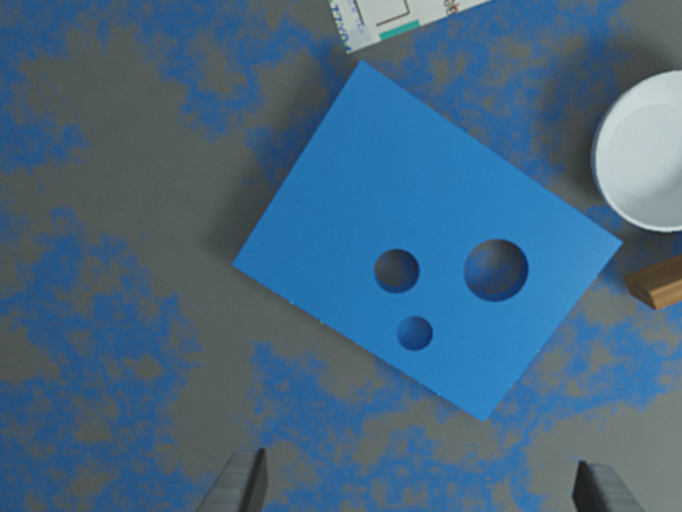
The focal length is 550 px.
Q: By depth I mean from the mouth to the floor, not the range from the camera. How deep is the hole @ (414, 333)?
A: ~1.2 cm
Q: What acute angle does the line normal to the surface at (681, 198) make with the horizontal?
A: ~52 deg
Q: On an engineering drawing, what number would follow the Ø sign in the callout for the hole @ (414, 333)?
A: ~2.4 cm
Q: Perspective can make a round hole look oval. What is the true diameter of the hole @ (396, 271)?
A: ~3.0 cm
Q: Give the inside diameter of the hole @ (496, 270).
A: ~4.2 cm
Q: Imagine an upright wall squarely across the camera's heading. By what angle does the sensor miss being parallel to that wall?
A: ~77 deg
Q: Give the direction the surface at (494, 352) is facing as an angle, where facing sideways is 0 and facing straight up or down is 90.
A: ~90 deg
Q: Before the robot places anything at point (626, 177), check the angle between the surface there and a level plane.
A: ~0 deg
